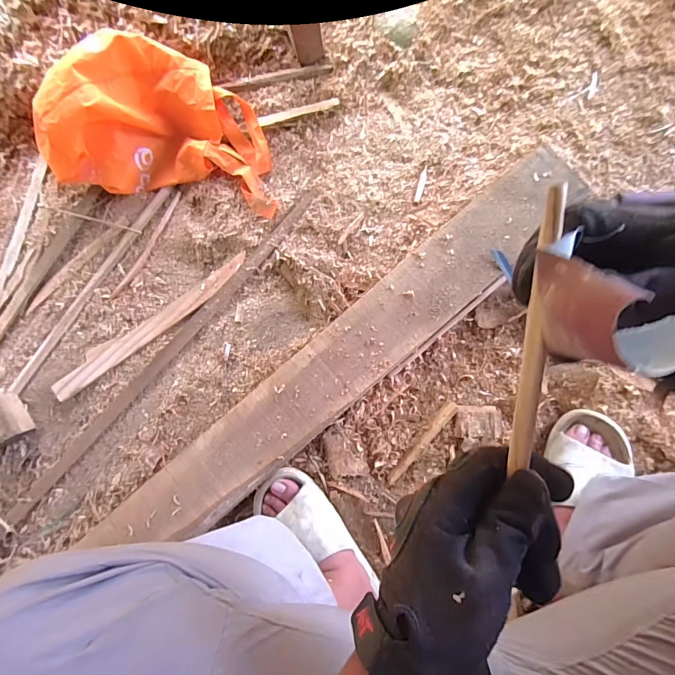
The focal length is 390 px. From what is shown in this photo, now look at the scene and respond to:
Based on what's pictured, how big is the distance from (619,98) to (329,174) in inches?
20.92

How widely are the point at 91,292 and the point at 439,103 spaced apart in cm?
76.1

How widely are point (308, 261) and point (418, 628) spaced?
1.911ft

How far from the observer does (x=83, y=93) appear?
63.7 centimetres

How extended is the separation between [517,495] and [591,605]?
260 millimetres

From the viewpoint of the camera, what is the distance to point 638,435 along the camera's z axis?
59.5cm

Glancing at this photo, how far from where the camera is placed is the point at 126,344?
727 mm

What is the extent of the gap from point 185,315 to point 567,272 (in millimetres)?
676

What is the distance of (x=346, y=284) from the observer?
70.0 centimetres

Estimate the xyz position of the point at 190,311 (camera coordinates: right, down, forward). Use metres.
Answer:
(-0.275, -0.049, 0.729)

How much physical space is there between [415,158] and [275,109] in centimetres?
29.2

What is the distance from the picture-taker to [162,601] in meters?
0.283

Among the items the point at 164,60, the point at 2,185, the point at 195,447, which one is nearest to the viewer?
the point at 195,447

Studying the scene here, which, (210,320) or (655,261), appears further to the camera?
(210,320)

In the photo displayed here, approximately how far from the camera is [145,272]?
0.756 m

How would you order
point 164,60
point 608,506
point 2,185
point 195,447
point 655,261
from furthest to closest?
point 2,185 > point 164,60 > point 195,447 > point 608,506 > point 655,261

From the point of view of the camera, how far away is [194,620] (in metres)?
0.282

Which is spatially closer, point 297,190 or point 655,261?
point 655,261

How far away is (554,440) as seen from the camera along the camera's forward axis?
60.8cm

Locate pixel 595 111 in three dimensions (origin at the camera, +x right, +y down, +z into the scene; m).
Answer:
(0.460, -0.404, 0.684)

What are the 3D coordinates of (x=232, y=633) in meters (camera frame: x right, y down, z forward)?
(-0.076, 0.215, 0.283)

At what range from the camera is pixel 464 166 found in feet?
2.339
